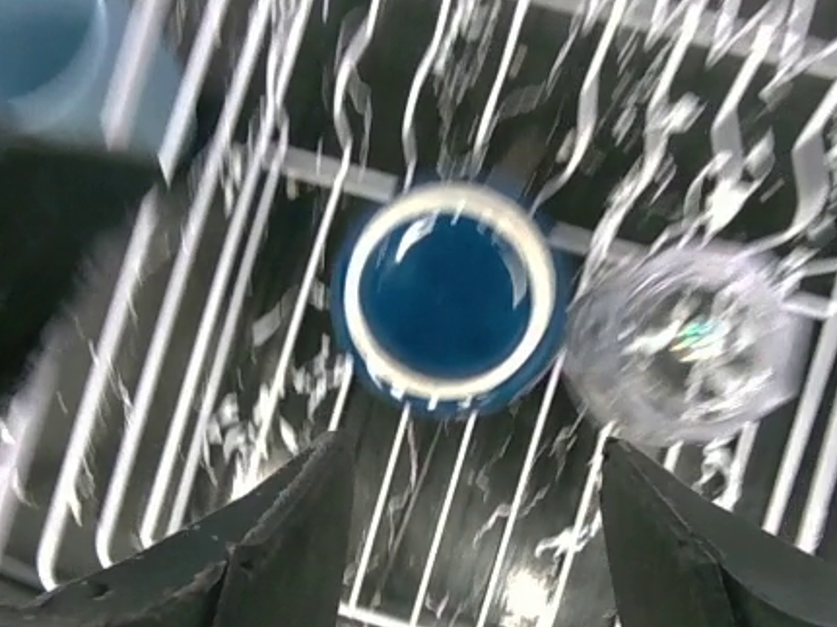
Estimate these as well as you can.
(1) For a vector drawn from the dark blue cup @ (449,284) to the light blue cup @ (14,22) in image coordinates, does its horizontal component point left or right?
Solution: left
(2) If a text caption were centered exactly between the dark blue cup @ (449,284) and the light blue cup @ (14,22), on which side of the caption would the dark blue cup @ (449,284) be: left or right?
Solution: right
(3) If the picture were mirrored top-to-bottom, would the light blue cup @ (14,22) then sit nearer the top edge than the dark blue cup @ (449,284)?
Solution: no
